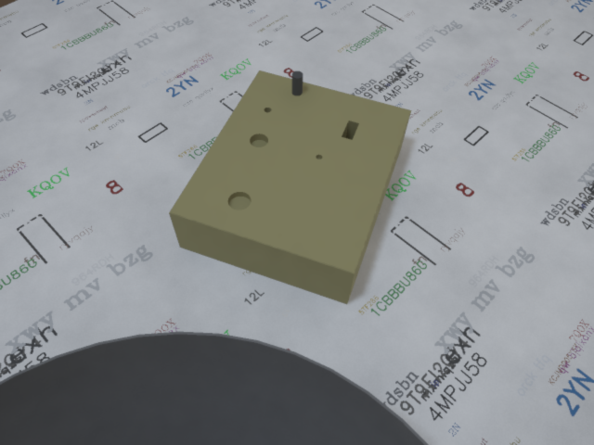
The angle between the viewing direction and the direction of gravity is 34 degrees.
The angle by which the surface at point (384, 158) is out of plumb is 90 degrees.
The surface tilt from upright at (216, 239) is 0 degrees.
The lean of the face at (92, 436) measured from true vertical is 19 degrees.
